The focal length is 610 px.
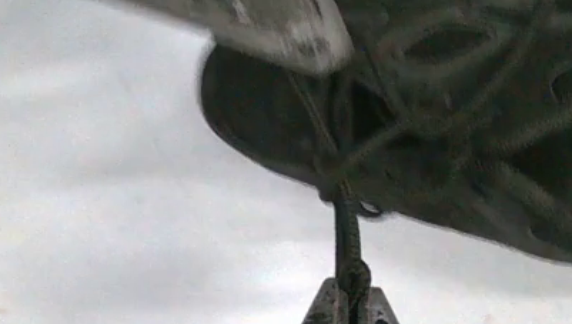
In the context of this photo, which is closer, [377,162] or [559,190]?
[559,190]

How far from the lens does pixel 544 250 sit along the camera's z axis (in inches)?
6.87

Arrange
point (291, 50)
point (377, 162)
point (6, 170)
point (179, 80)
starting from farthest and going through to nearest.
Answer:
1. point (6, 170)
2. point (179, 80)
3. point (377, 162)
4. point (291, 50)

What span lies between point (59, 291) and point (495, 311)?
33.9cm

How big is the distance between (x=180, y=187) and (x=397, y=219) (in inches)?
5.81

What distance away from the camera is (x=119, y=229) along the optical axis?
1.405ft

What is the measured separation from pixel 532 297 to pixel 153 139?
0.245m

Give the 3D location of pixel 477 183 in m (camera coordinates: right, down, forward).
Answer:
(0.054, 0.006, 0.170)

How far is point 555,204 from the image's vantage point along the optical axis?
16.5 centimetres

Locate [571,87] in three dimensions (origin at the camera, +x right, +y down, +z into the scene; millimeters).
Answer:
(78, -20, 161)

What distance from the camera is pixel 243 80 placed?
0.867 ft

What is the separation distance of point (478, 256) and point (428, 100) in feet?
0.408

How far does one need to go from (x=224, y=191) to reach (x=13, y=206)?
21.3 centimetres

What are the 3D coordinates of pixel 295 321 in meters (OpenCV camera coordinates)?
(0.006, 0.093, 0.351)

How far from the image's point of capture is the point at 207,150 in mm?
371

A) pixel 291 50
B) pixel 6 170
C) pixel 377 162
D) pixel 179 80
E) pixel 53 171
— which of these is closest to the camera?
pixel 291 50

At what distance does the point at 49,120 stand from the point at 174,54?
0.130m

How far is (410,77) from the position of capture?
19.5 cm

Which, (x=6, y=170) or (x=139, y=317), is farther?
(x=6, y=170)

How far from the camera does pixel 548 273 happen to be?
10.30 inches

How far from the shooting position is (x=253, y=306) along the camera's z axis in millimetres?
369

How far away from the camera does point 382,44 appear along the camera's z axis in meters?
0.216

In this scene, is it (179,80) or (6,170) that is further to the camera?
(6,170)
